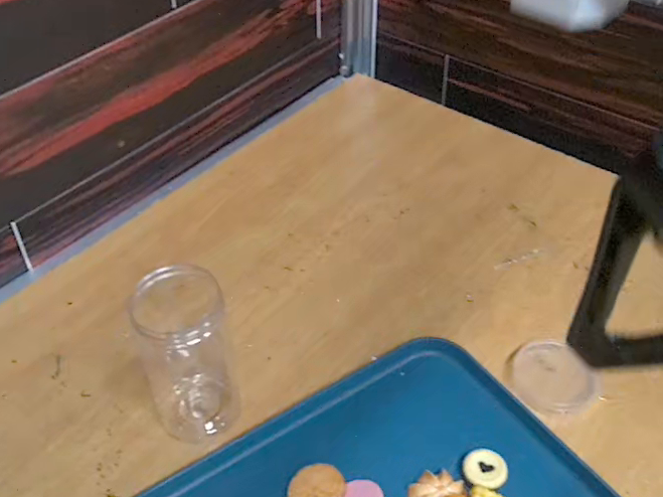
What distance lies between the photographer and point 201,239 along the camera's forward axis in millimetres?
676

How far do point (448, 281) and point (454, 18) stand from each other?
1.146ft

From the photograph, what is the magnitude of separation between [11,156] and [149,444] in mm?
278

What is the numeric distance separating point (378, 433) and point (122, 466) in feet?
0.635

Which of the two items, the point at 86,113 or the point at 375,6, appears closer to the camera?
the point at 86,113

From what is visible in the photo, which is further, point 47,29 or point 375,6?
point 375,6

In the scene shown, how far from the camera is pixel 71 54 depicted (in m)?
0.611

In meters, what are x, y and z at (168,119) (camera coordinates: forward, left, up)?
(0.731, 0.176, 0.125)

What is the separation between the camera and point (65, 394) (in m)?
0.530

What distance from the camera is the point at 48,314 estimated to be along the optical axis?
0.597 metres

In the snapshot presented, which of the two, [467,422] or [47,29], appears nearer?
[467,422]

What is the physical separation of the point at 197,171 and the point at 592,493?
0.502m

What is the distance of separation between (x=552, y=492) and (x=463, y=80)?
53.0 centimetres

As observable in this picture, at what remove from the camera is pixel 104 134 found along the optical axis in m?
0.671

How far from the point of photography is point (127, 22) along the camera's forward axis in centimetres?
65.1

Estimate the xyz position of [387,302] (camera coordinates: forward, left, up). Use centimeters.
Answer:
(60.6, -4.9, -4.8)

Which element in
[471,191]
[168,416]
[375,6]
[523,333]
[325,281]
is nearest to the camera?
[168,416]

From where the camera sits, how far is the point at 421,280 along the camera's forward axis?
0.626 metres

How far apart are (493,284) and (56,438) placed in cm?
39.2

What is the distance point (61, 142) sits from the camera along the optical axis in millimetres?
634

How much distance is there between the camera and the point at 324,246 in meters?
0.663

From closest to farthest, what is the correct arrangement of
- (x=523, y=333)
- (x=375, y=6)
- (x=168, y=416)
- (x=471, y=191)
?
(x=168, y=416)
(x=523, y=333)
(x=471, y=191)
(x=375, y=6)

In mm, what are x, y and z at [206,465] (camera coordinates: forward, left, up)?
(472, 91, -149)
